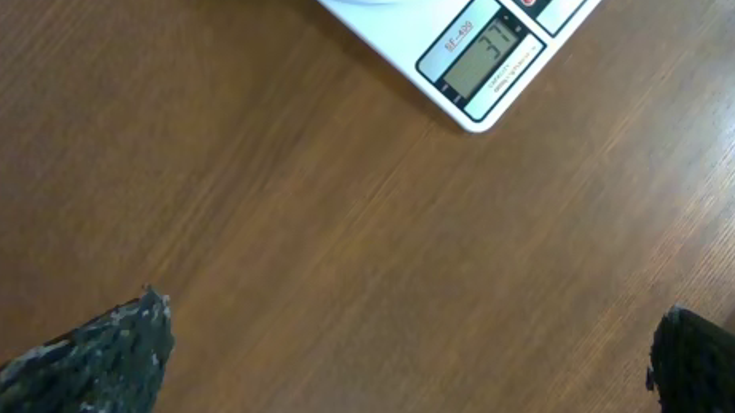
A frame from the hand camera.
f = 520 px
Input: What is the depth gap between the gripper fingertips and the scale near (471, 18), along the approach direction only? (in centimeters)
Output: 26 cm forward.
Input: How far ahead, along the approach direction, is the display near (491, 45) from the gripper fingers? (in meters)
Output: 0.25 m.
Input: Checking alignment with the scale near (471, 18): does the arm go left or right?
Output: Right.
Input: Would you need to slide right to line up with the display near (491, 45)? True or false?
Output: True
